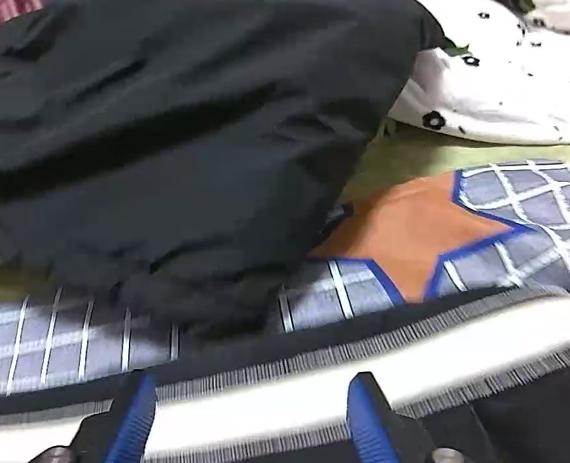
[request] Please tell me the depth of the spot at pixel (380, 97) as seen from the camera.
[reply] around 11.1 inches
[request] Measure how far the black jacket at (146, 125) and the spot at pixel (161, 63) are from each other.
[reply] around 1.9 inches
[request] Would you say the spot at pixel (270, 324) lies more than 8 inches from where the camera is? Return a boolean.
[reply] true
[request] Which of the spot at pixel (23, 351) and the black jacket at (146, 125) is at the front, depth-wise?
[reply] the black jacket at (146, 125)
[request] Which is closer to the camera if you compare the spot at pixel (166, 327) and the spot at pixel (150, 276)?
[reply] the spot at pixel (150, 276)
